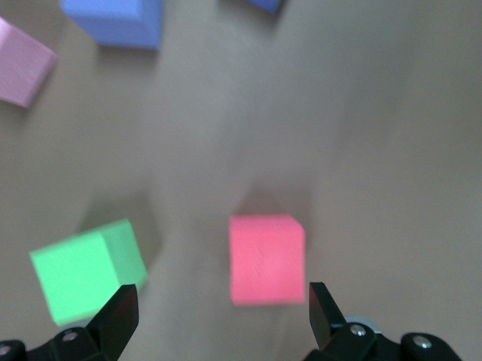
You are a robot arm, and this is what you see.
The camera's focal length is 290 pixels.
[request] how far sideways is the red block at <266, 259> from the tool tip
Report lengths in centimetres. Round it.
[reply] Right: 3 centimetres.
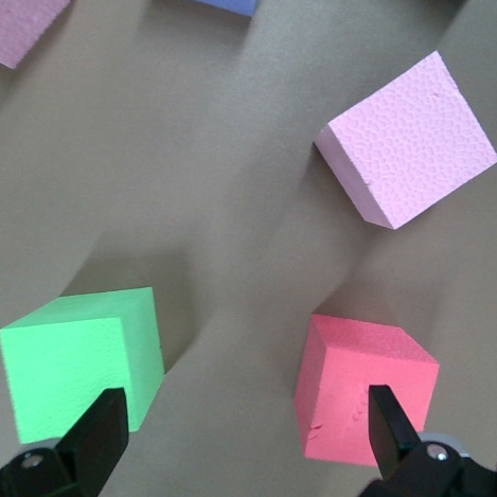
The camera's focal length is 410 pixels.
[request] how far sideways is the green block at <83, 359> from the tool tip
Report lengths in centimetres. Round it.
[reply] Left: 8 centimetres.
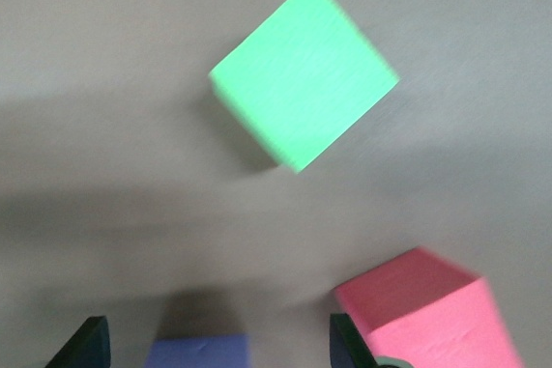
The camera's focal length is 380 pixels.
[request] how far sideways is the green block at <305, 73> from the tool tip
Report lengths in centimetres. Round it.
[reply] Right: 4 centimetres.
